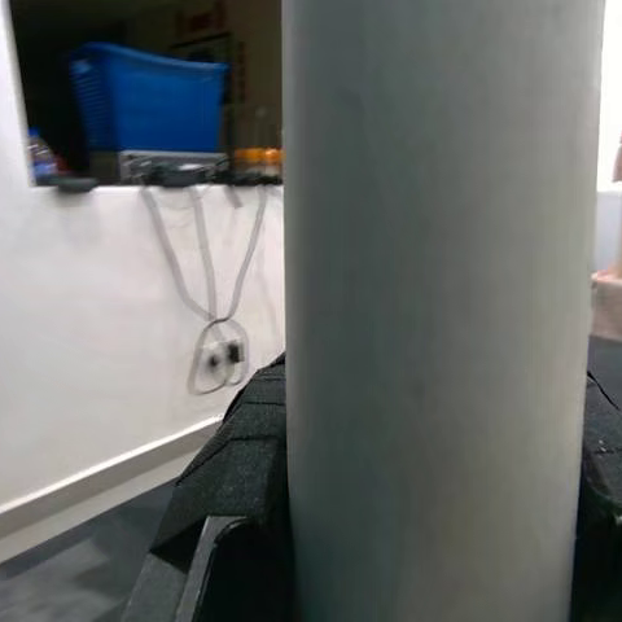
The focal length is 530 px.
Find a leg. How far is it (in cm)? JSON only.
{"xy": [442, 312], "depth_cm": 5.5}
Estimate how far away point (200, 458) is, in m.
0.068
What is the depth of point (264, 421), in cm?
7.2
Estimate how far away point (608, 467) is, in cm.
6.5
